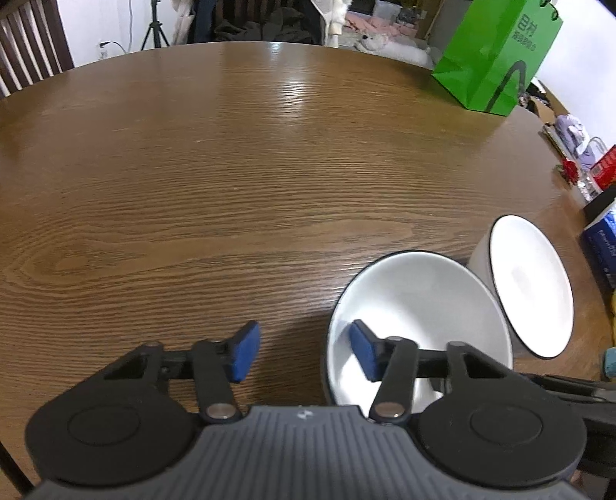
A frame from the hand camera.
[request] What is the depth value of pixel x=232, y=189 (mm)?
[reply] It's about 218 millimetres away.
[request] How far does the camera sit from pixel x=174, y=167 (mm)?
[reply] 217 millimetres or so.
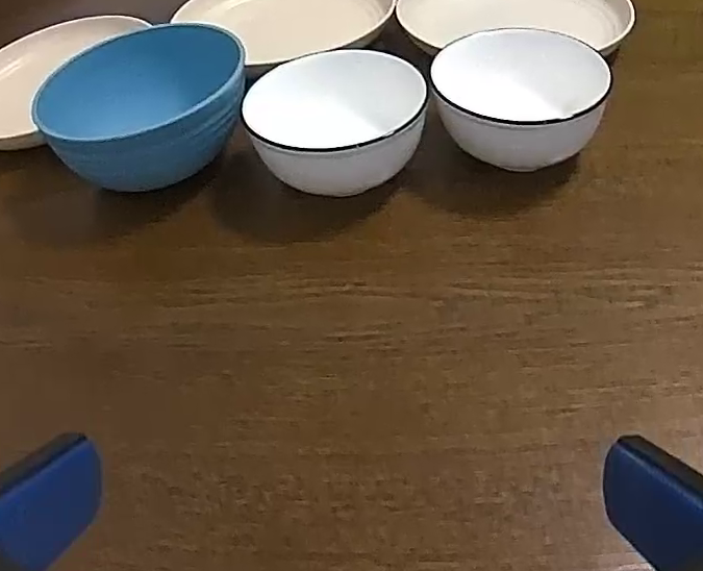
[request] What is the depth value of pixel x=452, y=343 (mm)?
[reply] It's about 408 millimetres away.
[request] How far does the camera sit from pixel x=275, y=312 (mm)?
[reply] 439 millimetres or so.
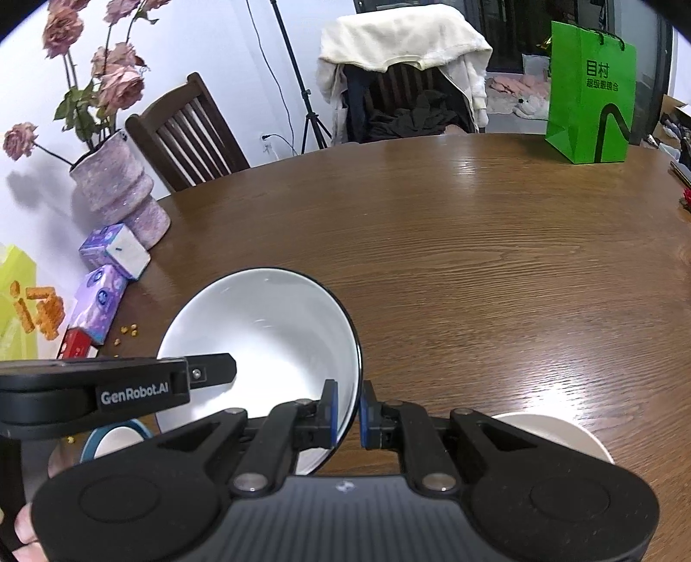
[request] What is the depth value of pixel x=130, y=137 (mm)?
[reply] It's about 606 millimetres away.
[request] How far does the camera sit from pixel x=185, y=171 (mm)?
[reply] 821 millimetres or so.
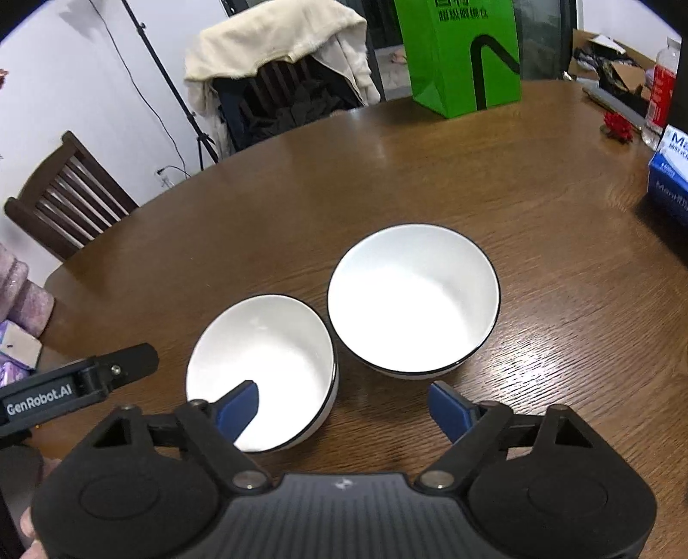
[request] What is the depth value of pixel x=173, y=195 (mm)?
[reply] It's about 495 millimetres away.
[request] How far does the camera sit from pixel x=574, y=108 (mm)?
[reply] 372 millimetres or so.
